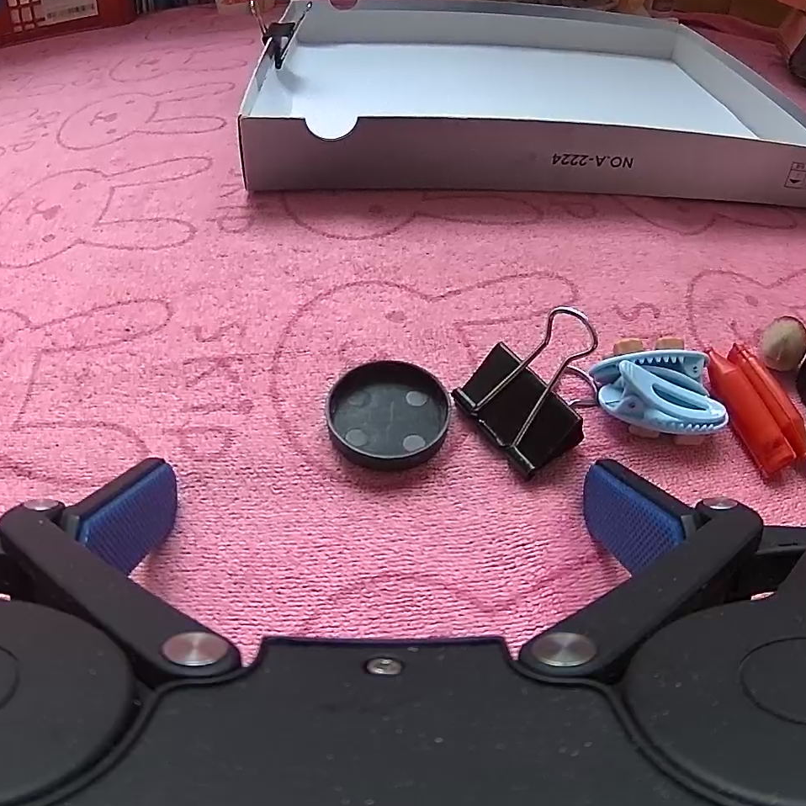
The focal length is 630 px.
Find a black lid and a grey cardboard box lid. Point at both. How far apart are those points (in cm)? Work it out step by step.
Black lid: at (389, 410), depth ≈ 17.3 cm
Grey cardboard box lid: at (384, 91), depth ≈ 35.3 cm
Offset across the image ≈ 15.8 cm
Depth offset = 35.3 − 17.3 = 18.0 cm
Distance = √(offset across the image² + depth offset²) = √(15.8² + 18.0²) = 24.0 cm
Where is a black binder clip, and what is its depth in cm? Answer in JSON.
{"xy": [520, 414], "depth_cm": 16.6}
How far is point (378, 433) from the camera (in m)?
0.168
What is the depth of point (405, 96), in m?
0.348
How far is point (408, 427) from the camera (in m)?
0.170
